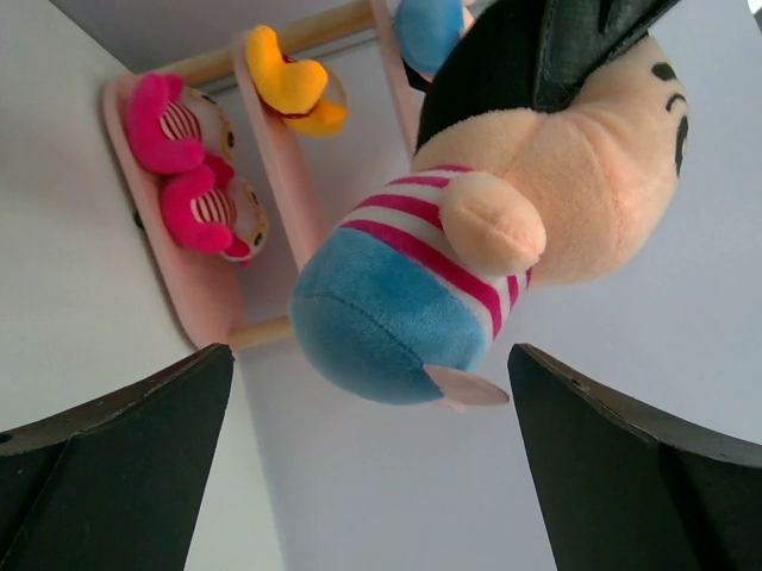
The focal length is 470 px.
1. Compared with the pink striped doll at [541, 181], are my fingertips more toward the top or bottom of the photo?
The fingertips are nearer the bottom of the photo than the pink striped doll at [541, 181].
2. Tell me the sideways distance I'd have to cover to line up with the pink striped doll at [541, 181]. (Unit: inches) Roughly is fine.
2 in to the right to line up with the pink striped doll at [541, 181].
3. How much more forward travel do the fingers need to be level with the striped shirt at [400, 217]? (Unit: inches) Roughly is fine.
About 1 in along the axis.
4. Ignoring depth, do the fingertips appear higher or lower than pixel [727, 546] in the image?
In the image, the fingertips appear higher than pixel [727, 546].
